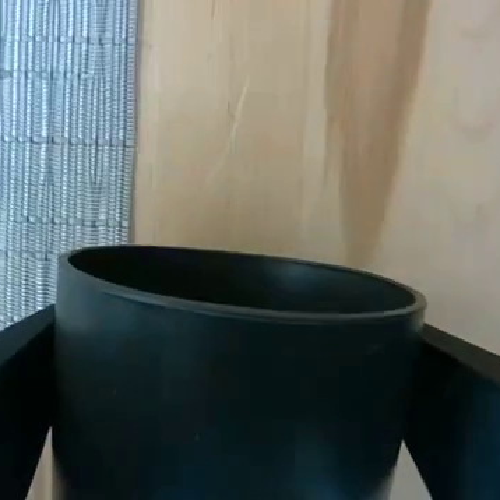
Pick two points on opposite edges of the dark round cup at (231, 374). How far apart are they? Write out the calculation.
Physical size ≈ 6.2 cm
Opposite edges: (57, 371), (409, 379)
Size in pixels = √((409 − 57)² + (379 − 371)²) = 352 px
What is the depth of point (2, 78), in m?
0.145
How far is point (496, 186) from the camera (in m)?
0.147
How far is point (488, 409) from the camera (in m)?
0.070
